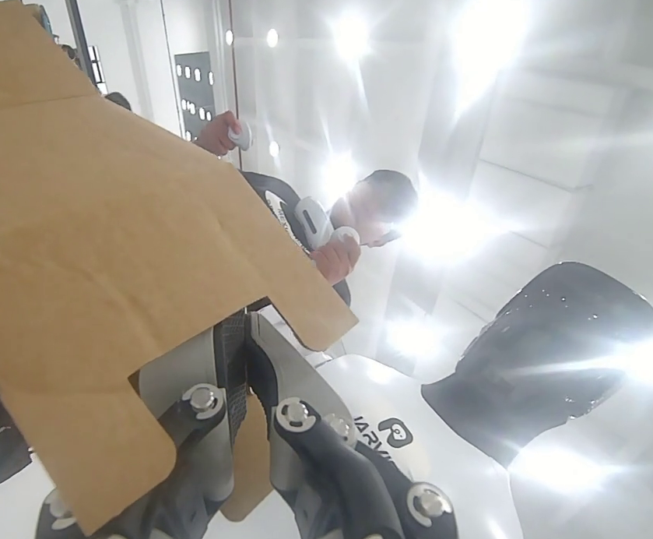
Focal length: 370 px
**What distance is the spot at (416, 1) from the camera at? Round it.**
5.0 m

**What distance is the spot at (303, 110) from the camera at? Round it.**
6.7 m

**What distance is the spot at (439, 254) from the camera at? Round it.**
5.7 m

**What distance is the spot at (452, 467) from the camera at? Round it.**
0.4 m

